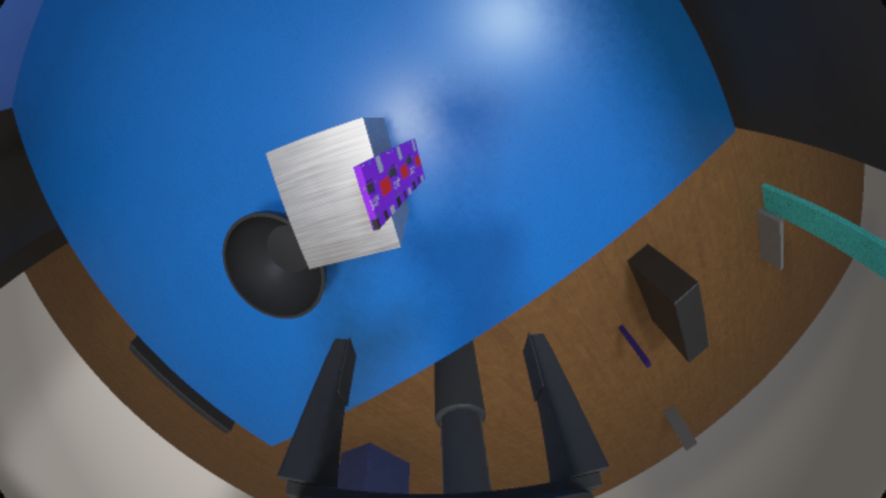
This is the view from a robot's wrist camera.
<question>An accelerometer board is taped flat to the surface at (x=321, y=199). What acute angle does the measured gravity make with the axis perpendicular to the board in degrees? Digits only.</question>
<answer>0</answer>
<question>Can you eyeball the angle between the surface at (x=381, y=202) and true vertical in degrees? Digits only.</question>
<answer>11</answer>
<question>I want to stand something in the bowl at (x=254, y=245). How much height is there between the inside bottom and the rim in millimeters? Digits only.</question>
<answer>57</answer>
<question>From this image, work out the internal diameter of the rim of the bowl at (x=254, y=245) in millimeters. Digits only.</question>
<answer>127</answer>
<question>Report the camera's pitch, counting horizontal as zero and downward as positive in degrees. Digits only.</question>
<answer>66</answer>
